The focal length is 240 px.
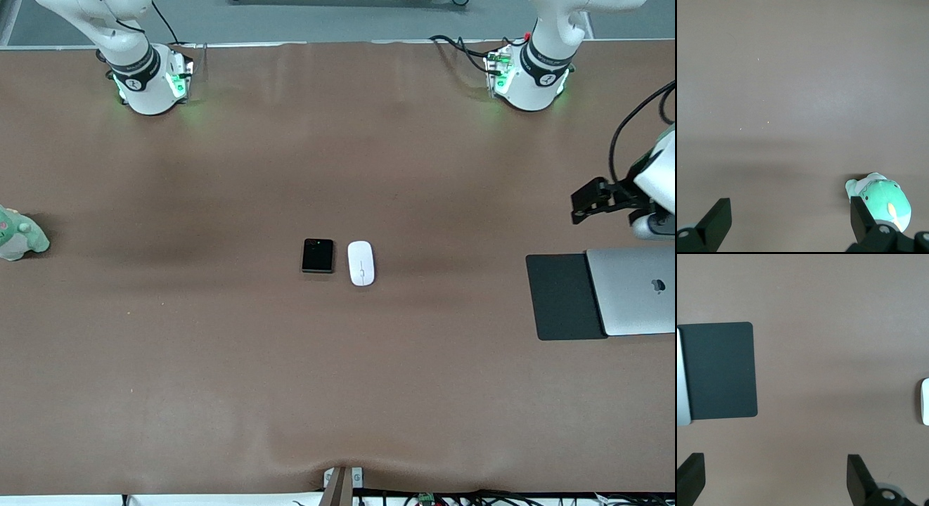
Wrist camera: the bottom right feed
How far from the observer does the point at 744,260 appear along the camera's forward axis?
48.5 cm

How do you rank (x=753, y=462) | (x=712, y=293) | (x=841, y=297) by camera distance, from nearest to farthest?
(x=712, y=293)
(x=841, y=297)
(x=753, y=462)

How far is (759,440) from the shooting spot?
0.548 metres

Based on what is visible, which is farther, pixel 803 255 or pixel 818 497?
pixel 818 497

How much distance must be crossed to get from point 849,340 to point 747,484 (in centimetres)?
40.5

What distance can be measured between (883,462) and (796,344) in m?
0.351

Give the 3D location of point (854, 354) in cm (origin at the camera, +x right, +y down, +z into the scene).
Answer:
(11.4, -5.7, 54.2)

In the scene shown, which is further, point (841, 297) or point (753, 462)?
point (753, 462)

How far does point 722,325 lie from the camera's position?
1.636ft

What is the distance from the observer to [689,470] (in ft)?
0.426

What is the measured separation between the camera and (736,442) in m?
0.543

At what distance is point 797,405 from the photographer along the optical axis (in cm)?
54.5

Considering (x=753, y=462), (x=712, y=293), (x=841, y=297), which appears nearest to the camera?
(x=712, y=293)

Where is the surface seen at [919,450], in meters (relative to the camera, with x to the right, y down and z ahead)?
(0.281, 0.168, 0.597)

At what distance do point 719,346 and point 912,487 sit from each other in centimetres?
56.8

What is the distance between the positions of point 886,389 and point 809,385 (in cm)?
17.9

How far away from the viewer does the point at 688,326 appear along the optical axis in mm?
491

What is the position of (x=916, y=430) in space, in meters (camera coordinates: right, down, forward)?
(0.269, 0.120, 0.588)

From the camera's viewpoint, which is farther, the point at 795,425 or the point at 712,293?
the point at 795,425

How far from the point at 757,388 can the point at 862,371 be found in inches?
9.33

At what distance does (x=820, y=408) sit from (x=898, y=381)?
0.615ft

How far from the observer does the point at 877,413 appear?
22.43 inches

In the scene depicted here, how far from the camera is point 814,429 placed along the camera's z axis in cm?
55.9
